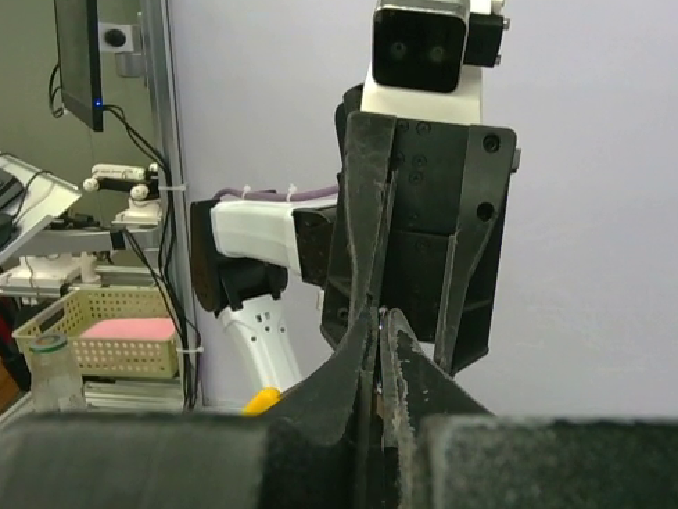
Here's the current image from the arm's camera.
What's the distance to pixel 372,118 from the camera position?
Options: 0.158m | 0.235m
0.235m
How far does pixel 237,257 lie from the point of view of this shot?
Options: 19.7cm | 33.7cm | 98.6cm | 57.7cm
57.7cm
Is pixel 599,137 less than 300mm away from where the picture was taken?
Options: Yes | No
No
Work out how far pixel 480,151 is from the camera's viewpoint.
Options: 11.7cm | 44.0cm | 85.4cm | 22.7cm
22.7cm
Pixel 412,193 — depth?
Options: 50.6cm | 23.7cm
23.7cm
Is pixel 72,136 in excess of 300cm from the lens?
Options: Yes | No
No
